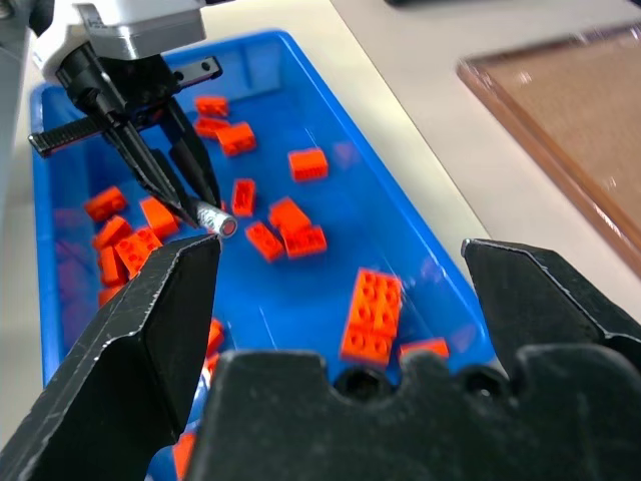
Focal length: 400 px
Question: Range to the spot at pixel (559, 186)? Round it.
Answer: Approx. 34 cm.

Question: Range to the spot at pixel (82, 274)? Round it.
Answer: Approx. 26 cm.

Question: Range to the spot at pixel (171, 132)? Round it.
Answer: Approx. 27 cm.

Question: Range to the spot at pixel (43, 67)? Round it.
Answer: Approx. 22 cm.

